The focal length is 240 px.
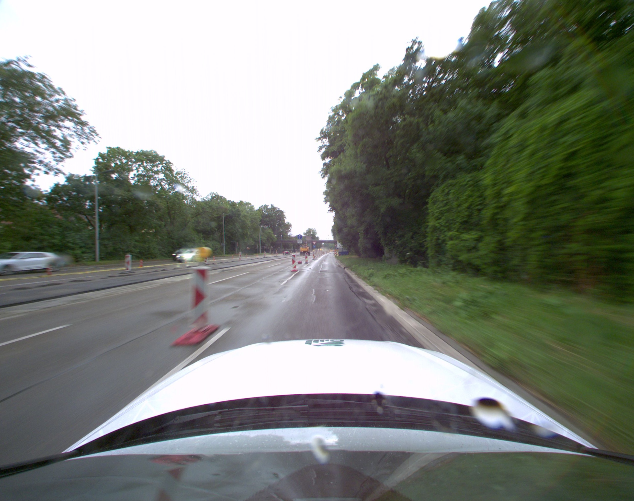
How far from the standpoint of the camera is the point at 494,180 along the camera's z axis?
7.07 m

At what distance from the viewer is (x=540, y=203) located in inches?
206

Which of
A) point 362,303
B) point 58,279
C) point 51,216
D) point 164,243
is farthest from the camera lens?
point 164,243

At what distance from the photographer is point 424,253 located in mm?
14489

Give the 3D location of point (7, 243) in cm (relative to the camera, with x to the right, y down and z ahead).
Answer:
(-2463, -45, 1859)

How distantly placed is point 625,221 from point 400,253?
1188 centimetres

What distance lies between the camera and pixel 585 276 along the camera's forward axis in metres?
4.59

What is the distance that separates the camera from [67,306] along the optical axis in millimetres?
6527

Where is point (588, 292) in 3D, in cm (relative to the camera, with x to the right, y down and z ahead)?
(498, 79, 442)

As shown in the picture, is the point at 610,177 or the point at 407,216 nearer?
the point at 610,177

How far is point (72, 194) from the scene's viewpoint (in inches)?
1013

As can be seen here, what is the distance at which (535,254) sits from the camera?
537 cm

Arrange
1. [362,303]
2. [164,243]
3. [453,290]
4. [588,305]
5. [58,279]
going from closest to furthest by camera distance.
[588,305] → [453,290] → [362,303] → [58,279] → [164,243]

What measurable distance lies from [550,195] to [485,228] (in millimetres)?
2288

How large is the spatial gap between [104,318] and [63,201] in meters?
30.4

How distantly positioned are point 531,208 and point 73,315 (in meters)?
11.1

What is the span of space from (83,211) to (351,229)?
108 feet

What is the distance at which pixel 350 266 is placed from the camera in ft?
57.4

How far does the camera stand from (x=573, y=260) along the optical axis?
15.6ft

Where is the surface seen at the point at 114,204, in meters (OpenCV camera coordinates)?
(-23.54, -5.01, 27.01)

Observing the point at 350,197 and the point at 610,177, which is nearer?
the point at 610,177

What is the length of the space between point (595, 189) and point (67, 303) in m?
13.4
